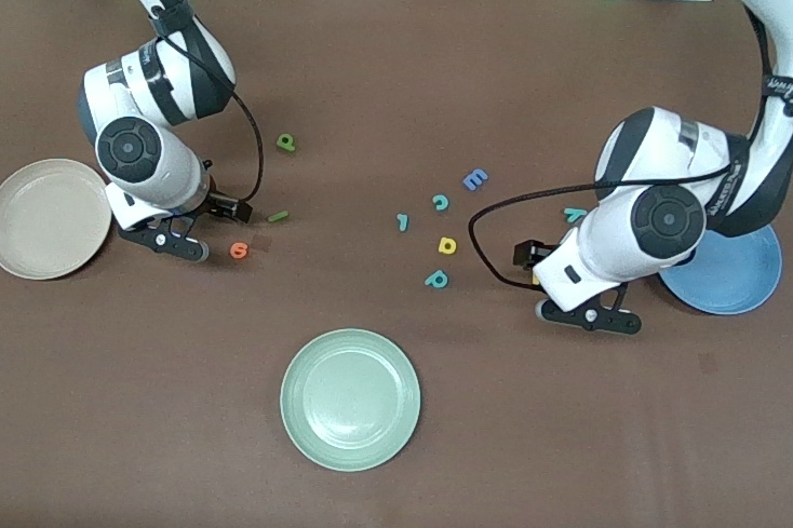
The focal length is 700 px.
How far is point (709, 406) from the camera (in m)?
1.027
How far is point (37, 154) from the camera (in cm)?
115.7
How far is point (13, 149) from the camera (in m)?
1.162
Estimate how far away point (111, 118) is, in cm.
76.3
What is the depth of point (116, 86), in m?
0.793
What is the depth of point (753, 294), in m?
1.075
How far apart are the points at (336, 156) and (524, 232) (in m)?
0.328
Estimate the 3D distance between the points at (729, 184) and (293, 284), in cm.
62.6
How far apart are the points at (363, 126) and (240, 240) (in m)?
0.279
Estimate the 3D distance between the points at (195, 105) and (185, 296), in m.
0.365
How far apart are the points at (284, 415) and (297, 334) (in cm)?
12.1
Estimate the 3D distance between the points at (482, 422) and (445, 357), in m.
0.106
